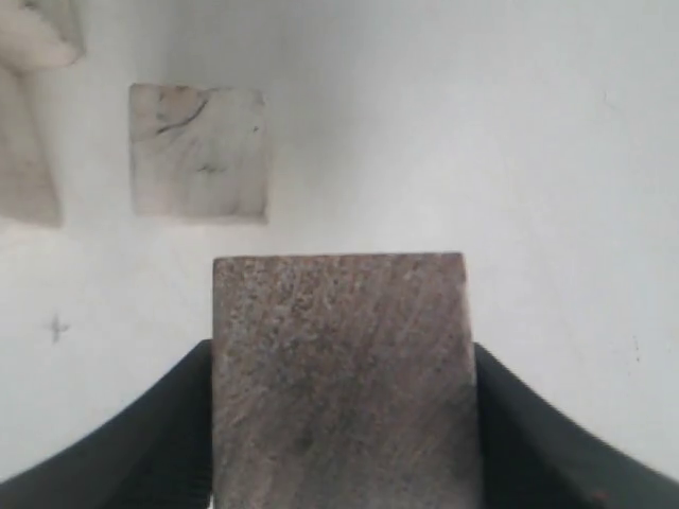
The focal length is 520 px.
does the camera sit more than 200 mm from the tan cube at (x=340, y=372)
Answer yes or no.
no
Looking at this photo, what's the depth of pixel (x=624, y=422)? In millimeters, please. No need to be exact. Number only.
203
What's the depth of pixel (x=671, y=446) in this frame? In millimeters, please. No need to be exact. Number only.
205
